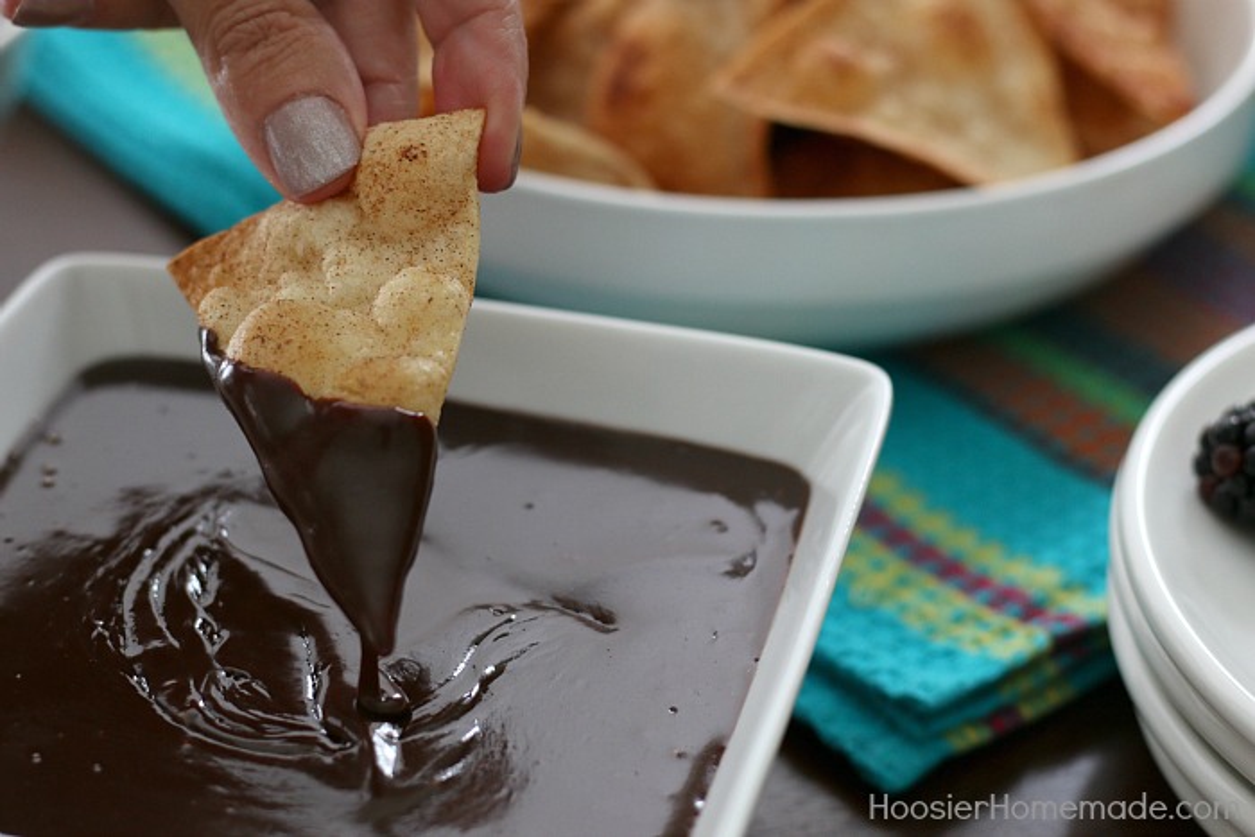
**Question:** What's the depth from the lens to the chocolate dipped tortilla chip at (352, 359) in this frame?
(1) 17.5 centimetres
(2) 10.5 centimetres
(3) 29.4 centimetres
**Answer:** 3

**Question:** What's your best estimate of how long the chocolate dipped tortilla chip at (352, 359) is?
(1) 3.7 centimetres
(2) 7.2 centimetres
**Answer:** 2

